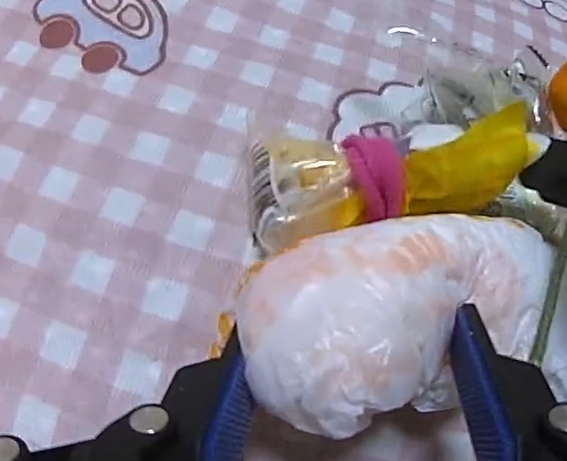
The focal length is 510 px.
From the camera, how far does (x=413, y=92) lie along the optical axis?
0.679 ft

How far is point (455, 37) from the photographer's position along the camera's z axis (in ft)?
0.755

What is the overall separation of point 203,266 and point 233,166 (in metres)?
0.038

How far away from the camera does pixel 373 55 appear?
0.212 m

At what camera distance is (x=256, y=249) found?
162 millimetres

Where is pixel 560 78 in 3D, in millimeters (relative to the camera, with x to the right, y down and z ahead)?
(105, -58, 170)

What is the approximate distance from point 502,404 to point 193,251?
4.13 inches

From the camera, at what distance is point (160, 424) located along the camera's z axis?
0.080m

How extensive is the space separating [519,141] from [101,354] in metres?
0.136

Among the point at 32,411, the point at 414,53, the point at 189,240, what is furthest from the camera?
the point at 414,53

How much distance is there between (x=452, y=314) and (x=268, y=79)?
0.123m

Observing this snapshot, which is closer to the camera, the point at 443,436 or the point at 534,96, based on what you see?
the point at 443,436

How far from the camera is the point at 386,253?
113 millimetres

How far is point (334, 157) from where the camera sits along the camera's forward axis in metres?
0.150

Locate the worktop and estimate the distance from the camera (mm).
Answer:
(16, 167), 159 mm

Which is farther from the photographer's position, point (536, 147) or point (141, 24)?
point (141, 24)

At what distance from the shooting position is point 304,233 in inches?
5.83

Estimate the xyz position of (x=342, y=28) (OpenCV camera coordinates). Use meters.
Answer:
(0.025, -0.090, 0.217)

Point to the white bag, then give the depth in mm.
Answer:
(374, 326), 101 mm
